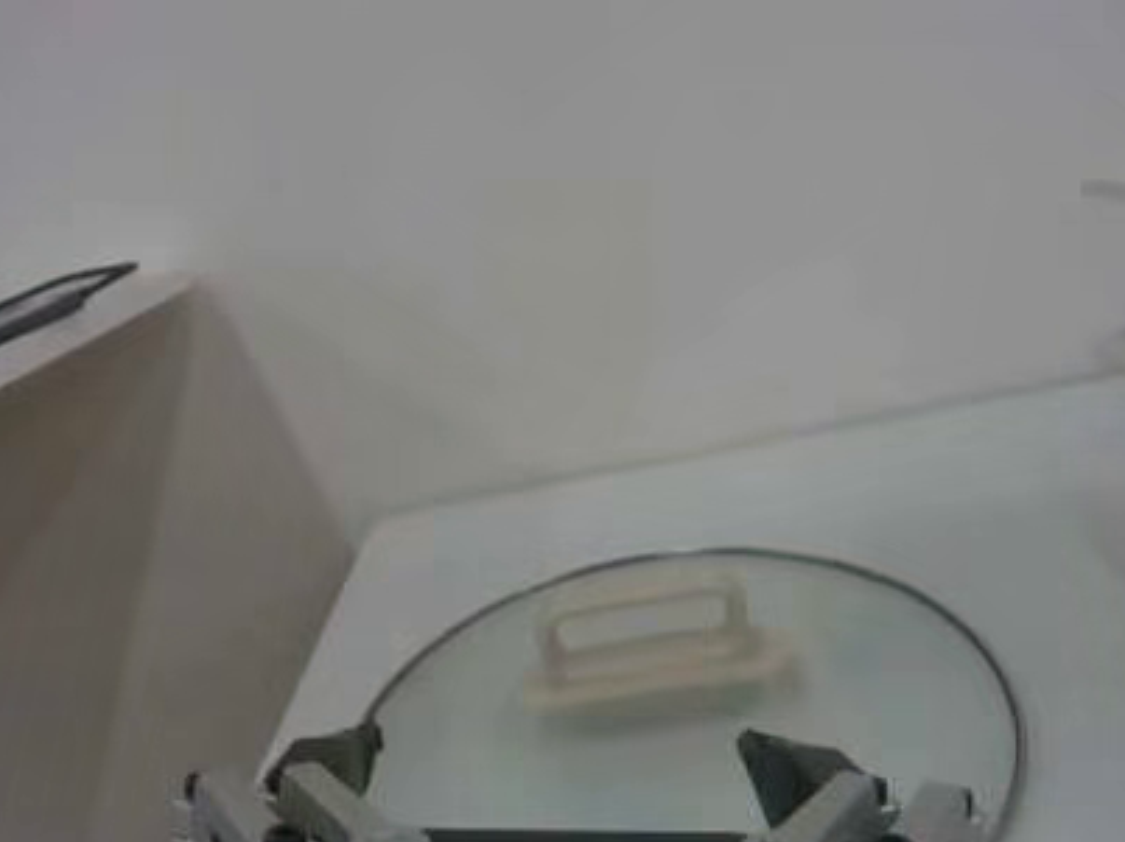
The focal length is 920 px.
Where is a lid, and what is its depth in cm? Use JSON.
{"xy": [619, 737], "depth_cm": 39.7}
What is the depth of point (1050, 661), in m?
0.378
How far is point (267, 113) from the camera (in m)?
0.575
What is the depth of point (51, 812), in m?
0.809
